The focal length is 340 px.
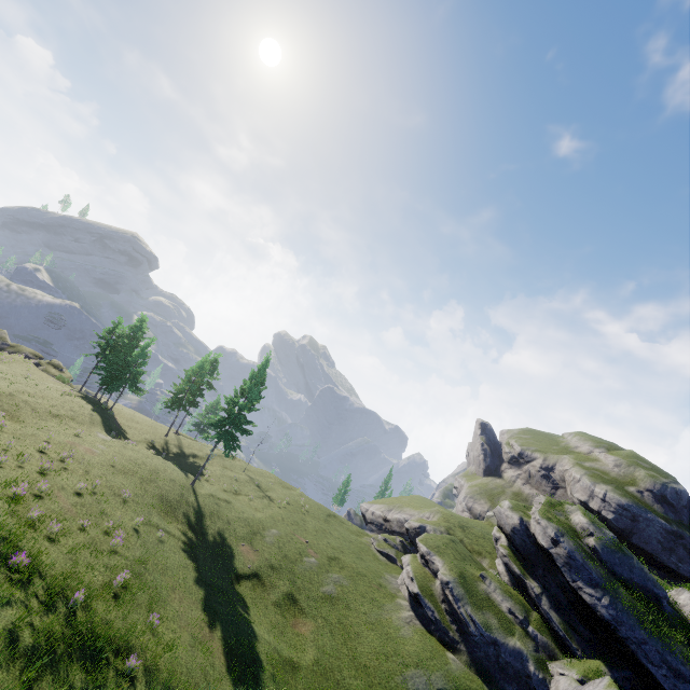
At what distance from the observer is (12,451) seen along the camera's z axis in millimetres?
22922

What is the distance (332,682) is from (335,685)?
2.79 feet

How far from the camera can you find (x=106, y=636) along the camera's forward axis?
47.2 feet

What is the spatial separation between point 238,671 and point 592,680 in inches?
935

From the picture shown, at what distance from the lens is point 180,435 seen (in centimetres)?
5700

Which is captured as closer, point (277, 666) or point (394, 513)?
point (277, 666)

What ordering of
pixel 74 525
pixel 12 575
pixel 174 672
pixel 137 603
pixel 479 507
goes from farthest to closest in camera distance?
pixel 479 507
pixel 74 525
pixel 137 603
pixel 174 672
pixel 12 575

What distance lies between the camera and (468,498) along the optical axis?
61.1m

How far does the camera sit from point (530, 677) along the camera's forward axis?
2661 cm

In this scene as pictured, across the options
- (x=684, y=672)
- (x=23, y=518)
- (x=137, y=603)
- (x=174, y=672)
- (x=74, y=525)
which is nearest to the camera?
(x=174, y=672)

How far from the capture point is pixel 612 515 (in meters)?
46.5

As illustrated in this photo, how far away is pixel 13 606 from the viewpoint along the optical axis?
1233cm

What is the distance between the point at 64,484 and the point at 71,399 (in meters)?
19.3

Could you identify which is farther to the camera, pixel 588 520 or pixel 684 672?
pixel 588 520

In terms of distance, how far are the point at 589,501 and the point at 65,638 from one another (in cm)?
5999

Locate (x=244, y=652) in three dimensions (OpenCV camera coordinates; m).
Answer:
(-5.96, 18.21, 20.41)

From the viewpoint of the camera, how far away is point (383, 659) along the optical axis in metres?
25.9

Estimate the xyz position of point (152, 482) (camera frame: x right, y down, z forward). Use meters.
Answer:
(-17.02, 12.16, 30.52)

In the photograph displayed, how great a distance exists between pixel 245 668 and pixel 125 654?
7.56m

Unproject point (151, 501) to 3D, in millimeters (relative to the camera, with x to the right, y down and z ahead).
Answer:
(-15724, 12745, 28031)

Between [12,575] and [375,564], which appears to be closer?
[12,575]

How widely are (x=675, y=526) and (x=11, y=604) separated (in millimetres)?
66487

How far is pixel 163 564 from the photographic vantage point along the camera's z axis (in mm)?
22031
